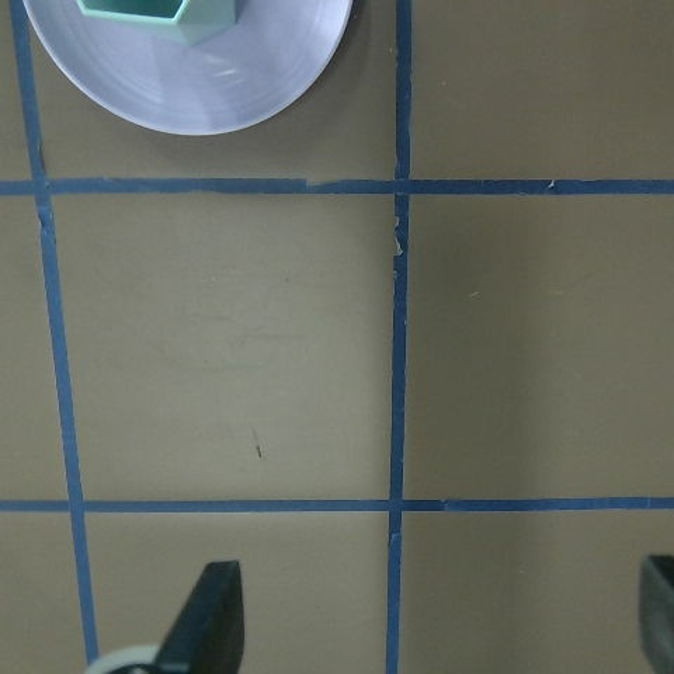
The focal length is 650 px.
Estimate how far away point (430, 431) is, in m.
0.49
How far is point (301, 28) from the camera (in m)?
0.41
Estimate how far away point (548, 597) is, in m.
0.53
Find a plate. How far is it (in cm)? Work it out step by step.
Pixel: (198, 86)
Edge pixels: (59, 67), (323, 67)
Span in the image = 323 - 59 = 264 px
Real span: about 15.9 cm
Depth = focal length * real span / span in the image = 650 * 15.9 / 264 = 39.1 cm
